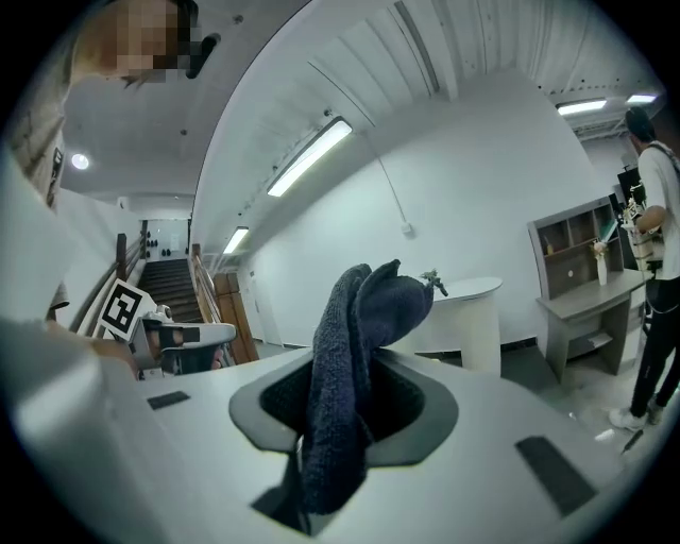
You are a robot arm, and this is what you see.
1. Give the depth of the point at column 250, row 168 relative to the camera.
roughly 155cm
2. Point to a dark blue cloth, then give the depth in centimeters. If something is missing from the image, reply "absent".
column 351, row 360, 6cm
